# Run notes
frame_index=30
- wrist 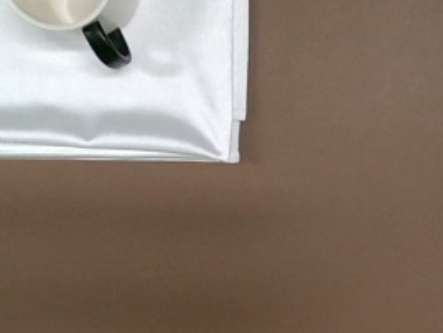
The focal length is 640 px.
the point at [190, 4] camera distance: 0.59 m.
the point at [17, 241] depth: 0.63 m.
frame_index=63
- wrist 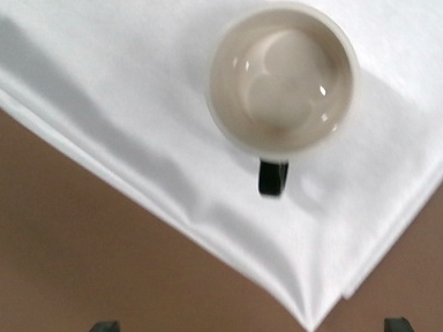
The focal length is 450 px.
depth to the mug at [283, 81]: 0.35 m.
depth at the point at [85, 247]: 0.41 m.
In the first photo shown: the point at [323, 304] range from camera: 0.59 m.
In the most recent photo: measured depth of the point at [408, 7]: 0.32 m.
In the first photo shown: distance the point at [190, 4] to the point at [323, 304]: 0.30 m.
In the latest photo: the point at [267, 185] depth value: 0.31 m.
